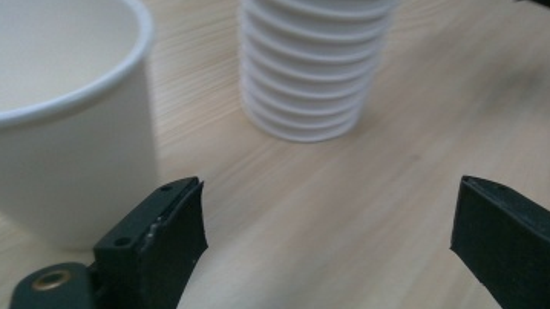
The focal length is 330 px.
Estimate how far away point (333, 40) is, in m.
0.165
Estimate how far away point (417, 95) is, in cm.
27.5
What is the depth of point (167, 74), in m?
0.251
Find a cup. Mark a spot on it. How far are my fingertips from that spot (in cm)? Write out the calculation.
Where the fingertips would meet: pixel (324, 196), depth ≈ 11.4 cm
Cup: pixel (313, 32), depth ≈ 16.3 cm
Forward = object depth - fingertip depth = 16.3 - 11.4 = 4.9 cm
Right of the fingertips ≈ -0.1 cm
Down from the fingertips ≈ -7.7 cm
Straight-line distance = √(forward² + right² + down²) = √(4.9² + (-0.1)² + (-7.7)²) = 9.1 cm
